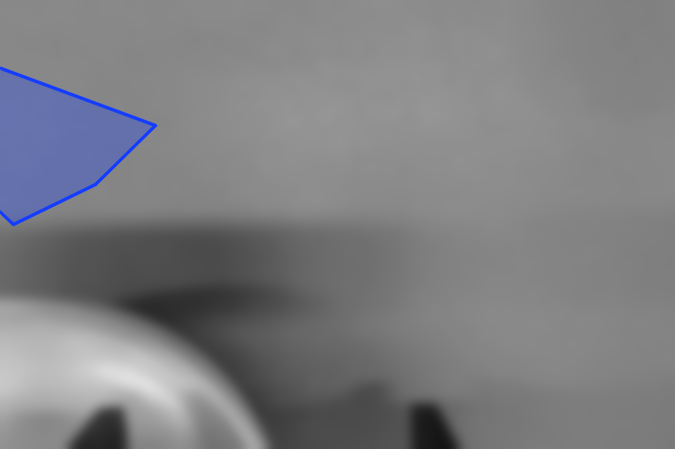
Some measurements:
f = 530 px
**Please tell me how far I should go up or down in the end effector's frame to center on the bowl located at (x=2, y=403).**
up by 0.006 meters

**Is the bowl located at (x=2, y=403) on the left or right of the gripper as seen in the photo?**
left

